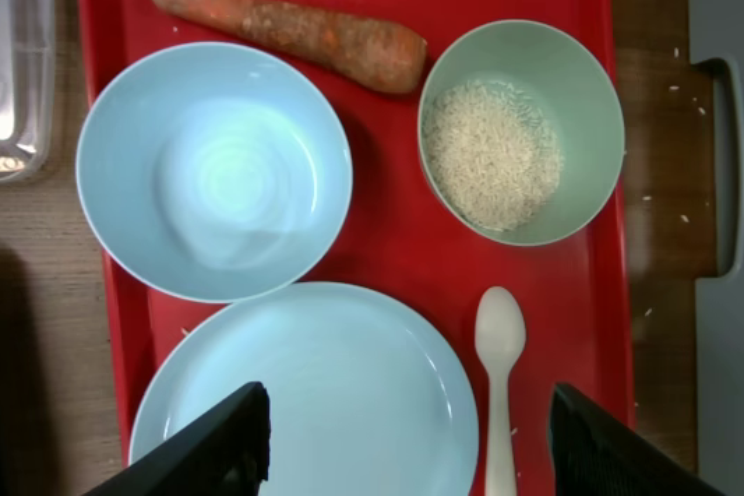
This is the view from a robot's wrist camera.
> In the picture, is moving to the bowl located at (214,169) from the centre a move away from or towards the right edge?
away from
> In the camera image, does the white spoon located at (500,336) fail to be on the gripper's right?
no
> Suppose the carrot located at (363,46) and the white spoon located at (500,336) switched positions. On which side of the carrot located at (363,46) would the white spoon located at (500,336) then be, left or right?
left
